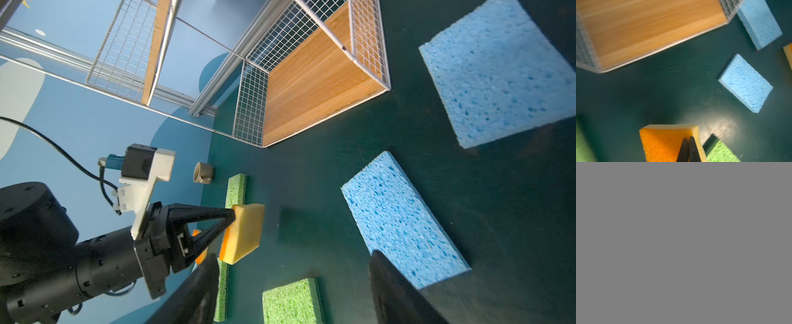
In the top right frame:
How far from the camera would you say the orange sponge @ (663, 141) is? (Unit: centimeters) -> approximately 10.4 cm
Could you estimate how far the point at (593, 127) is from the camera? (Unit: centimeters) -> approximately 18.0 cm
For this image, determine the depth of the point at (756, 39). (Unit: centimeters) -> approximately 22.7 cm
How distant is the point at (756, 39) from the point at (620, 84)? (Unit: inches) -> approximately 12.9 in
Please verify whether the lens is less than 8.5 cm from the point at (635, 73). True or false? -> false
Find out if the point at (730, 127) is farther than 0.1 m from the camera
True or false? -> true
